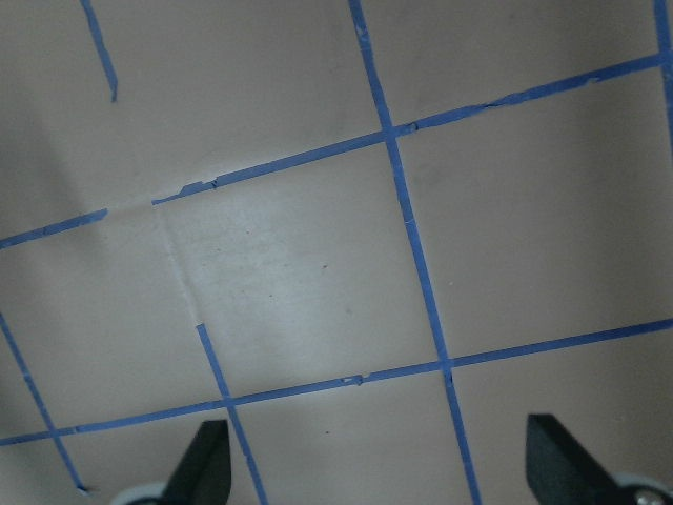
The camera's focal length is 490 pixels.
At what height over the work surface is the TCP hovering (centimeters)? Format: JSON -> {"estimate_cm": 32.8}
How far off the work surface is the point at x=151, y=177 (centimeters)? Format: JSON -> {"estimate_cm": 0.0}
